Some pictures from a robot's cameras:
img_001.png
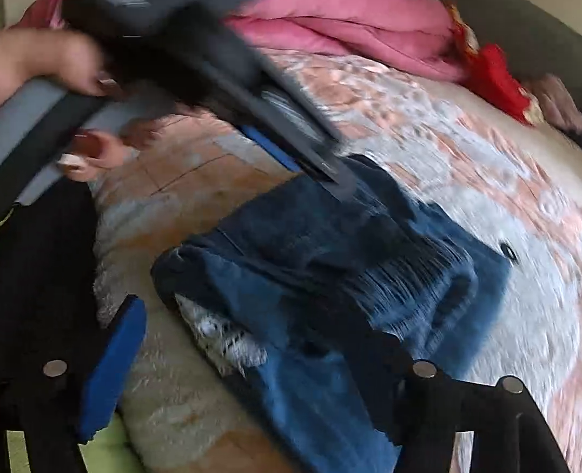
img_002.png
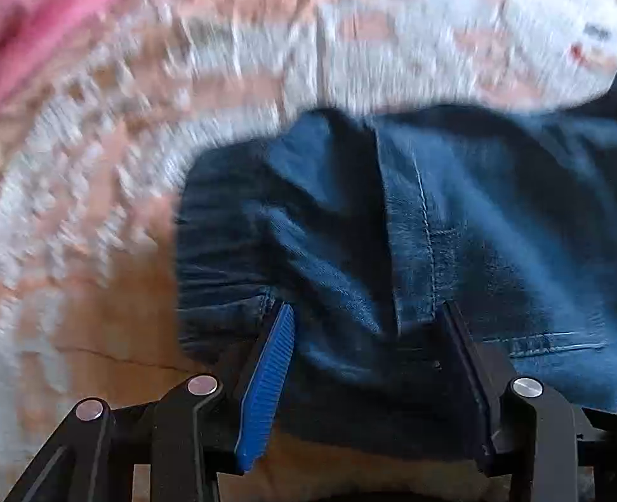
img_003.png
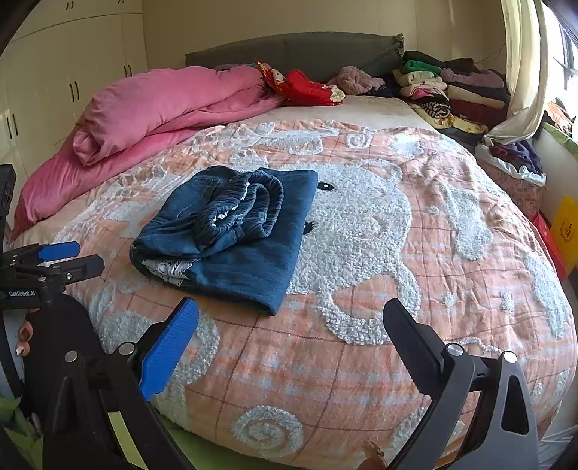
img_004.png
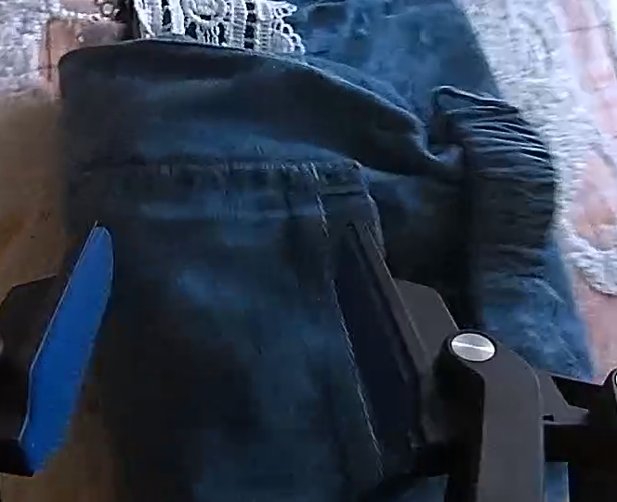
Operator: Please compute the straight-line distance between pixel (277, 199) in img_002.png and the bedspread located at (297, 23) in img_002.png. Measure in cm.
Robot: 22.6
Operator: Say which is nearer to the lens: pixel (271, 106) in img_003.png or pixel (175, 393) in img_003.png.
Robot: pixel (175, 393) in img_003.png
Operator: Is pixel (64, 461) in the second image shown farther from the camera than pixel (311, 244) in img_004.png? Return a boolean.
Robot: False
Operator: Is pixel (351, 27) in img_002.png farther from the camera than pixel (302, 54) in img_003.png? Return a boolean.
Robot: False
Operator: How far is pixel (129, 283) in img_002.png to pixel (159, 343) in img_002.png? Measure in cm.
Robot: 3.6
